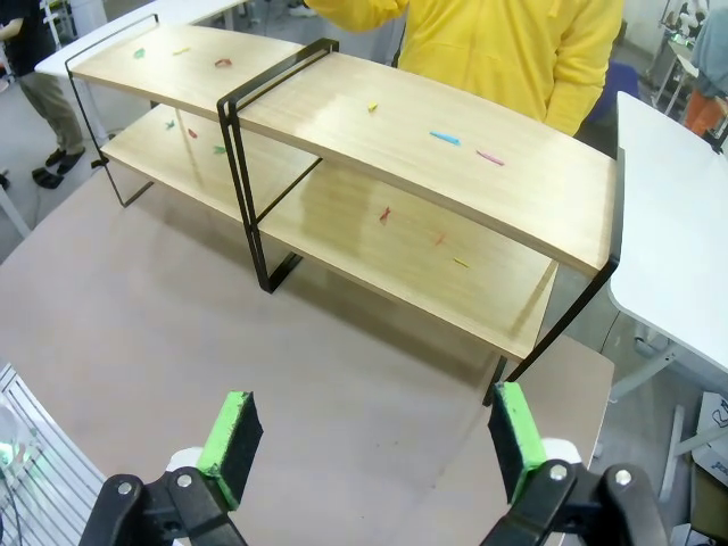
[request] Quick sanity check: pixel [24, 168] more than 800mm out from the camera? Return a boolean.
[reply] true
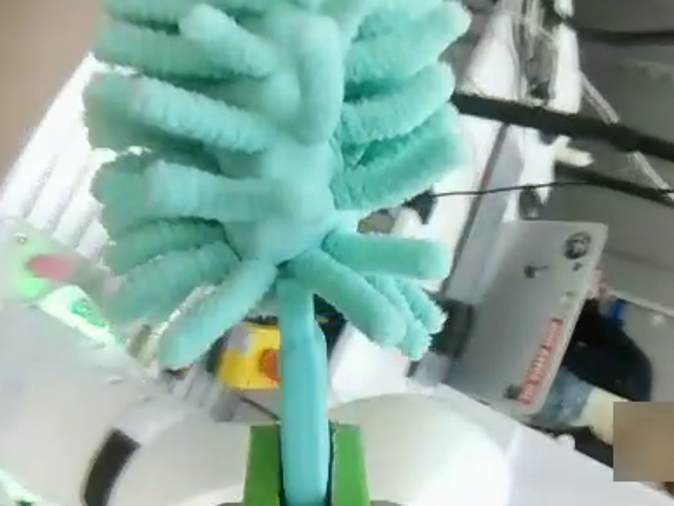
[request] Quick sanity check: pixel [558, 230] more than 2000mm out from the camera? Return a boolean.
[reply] false
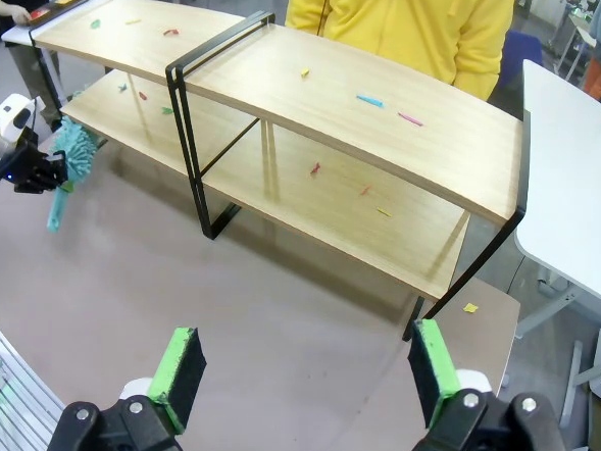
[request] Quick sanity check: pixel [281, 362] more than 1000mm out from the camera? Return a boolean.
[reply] false
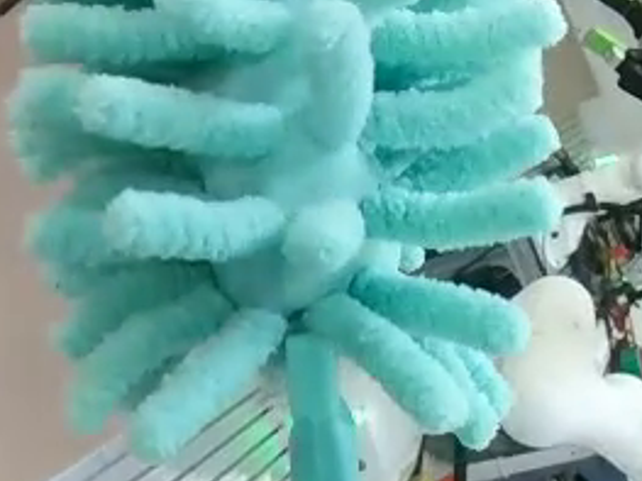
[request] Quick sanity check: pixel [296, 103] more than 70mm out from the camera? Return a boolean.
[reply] true
